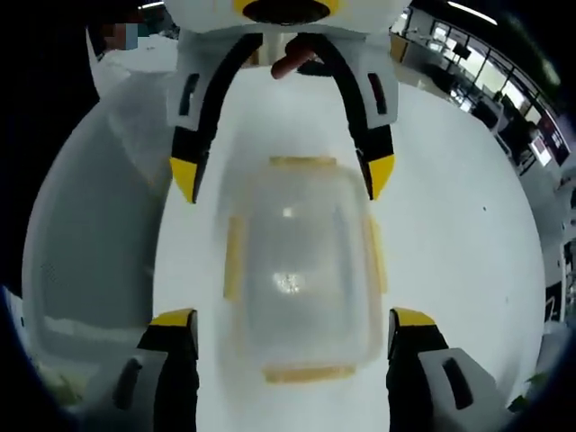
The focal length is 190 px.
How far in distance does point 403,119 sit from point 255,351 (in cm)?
50.7

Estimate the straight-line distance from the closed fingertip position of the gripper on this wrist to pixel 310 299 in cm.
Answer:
6.9

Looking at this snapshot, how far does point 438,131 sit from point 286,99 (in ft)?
1.276

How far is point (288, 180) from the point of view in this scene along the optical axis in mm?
249

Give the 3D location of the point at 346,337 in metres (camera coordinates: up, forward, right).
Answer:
(-0.124, 0.173, 0.060)

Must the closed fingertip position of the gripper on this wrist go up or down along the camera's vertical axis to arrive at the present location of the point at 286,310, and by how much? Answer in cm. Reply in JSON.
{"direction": "down", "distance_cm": 3.8}

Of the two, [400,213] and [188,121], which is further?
[400,213]

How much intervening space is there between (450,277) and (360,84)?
0.277 metres

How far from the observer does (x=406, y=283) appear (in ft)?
0.645

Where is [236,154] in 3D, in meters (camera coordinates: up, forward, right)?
(0.102, 0.267, -0.082)

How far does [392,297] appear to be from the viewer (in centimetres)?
19.0

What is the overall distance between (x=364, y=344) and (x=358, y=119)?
21.4 cm

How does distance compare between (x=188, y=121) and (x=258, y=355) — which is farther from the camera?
(x=258, y=355)

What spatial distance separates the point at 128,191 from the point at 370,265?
0.330 m

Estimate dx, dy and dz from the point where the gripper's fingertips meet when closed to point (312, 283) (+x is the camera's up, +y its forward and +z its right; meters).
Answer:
(-0.011, 0.070, 0.012)

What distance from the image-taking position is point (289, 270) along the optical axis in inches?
7.99

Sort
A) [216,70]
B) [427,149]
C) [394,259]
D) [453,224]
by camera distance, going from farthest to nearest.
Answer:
[427,149], [453,224], [394,259], [216,70]

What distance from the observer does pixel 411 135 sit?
312mm

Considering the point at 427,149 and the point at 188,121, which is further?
the point at 427,149

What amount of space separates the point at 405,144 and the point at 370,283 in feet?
0.899

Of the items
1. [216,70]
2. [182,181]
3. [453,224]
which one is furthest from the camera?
[453,224]

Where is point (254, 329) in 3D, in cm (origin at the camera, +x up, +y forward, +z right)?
(-11.3, 17.6, -3.9)

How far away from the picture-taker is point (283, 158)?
26.4 centimetres

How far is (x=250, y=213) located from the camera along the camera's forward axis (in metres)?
0.229

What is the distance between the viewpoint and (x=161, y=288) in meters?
0.186

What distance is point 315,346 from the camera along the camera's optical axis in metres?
0.169

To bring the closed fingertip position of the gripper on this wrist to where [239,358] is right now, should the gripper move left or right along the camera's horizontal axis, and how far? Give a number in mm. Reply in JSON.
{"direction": "left", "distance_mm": 66}
